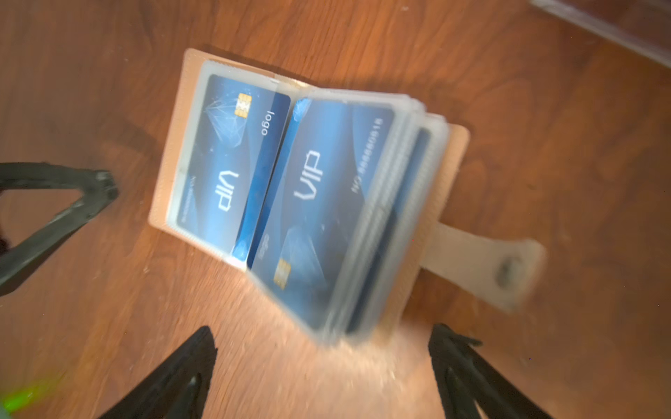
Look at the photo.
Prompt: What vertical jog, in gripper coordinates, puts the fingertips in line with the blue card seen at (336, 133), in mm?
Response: 69 up

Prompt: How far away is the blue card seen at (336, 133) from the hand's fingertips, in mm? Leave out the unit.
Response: 80

